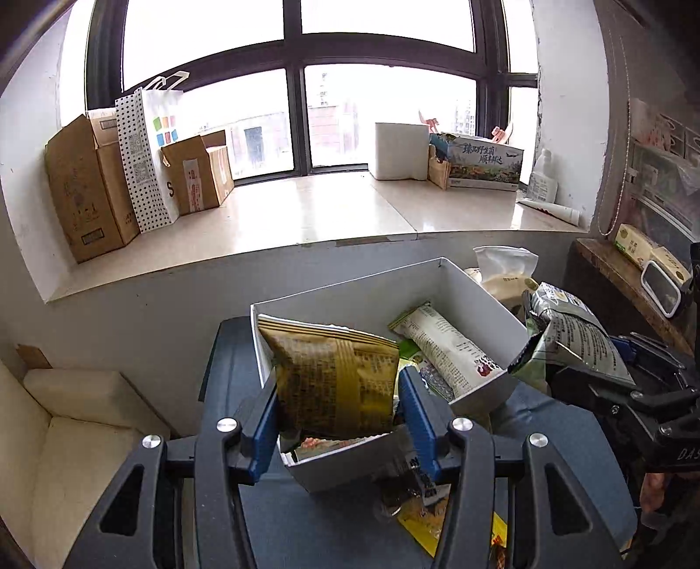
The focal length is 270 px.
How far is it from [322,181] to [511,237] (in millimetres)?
545

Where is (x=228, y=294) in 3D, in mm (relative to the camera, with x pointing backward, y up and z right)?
(-448, 15, -208)

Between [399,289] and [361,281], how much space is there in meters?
0.07

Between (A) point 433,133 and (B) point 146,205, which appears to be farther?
(A) point 433,133

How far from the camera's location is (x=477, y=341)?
351 mm

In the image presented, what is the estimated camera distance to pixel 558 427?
260 millimetres

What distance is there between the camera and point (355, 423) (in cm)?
9.7

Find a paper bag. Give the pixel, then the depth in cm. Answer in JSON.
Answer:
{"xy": [148, 157], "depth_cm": 45.4}

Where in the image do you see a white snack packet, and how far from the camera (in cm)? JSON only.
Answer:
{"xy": [446, 345], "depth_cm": 32.6}

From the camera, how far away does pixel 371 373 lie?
0.345ft

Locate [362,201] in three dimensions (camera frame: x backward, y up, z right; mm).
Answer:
(-574, 228, 37)

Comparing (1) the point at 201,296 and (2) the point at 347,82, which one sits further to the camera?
(2) the point at 347,82

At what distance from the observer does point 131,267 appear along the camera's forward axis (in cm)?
41.3

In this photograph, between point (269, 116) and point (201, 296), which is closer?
point (201, 296)

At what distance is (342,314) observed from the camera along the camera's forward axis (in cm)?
37.2

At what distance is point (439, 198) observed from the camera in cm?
59.7

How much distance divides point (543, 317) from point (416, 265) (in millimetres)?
264

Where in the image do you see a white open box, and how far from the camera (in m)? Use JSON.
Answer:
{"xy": [481, 301], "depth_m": 0.328}

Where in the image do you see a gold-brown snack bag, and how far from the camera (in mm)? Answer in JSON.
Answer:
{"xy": [335, 376], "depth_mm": 98}

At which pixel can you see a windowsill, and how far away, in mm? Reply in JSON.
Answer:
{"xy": [306, 209], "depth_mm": 546}

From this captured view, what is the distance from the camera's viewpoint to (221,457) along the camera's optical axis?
0.06m

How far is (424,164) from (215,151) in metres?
0.60
